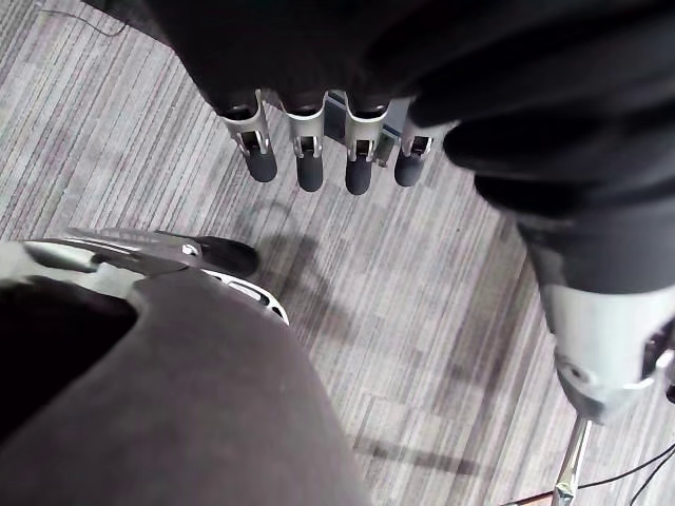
From this vantage point, how far off is the floor at (107, 138)? -> 50.1 cm
Q: distance between the spot at pixel (71, 105) and the floor at (107, 138)? -> 6.5 cm
camera distance: the spot at pixel (283, 391) less than the spot at pixel (71, 105)? True or false? -> True
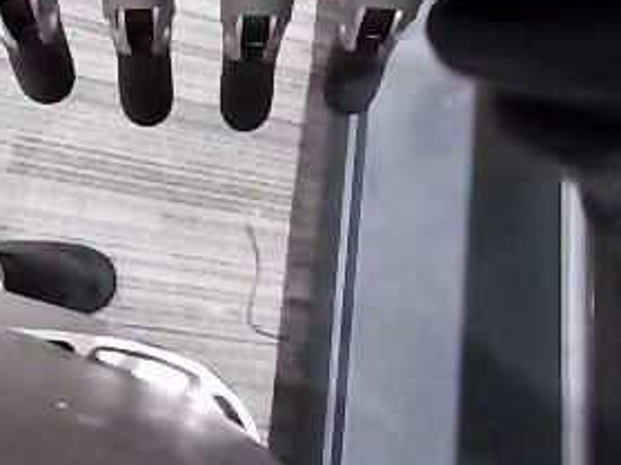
From this vantage point, how far off is the spot at pixel (539, 272)? -> 55.6 cm
Q: distance between the spot at pixel (346, 341) and the spot at pixel (76, 161)? -> 27.3 cm
camera distance: the spot at pixel (127, 221) less than the spot at pixel (346, 341)? True or false? -> False
